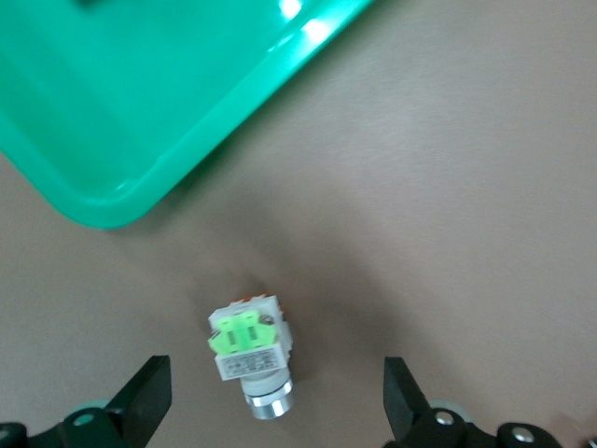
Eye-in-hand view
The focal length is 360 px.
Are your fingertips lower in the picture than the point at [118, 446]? No.
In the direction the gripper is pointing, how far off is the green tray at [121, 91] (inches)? I'd say 1.9 inches.
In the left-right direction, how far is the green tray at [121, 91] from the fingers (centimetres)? Something like 9.1 centimetres left.
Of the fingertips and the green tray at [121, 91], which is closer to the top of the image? The green tray at [121, 91] is nearer the top of the image than the fingertips.
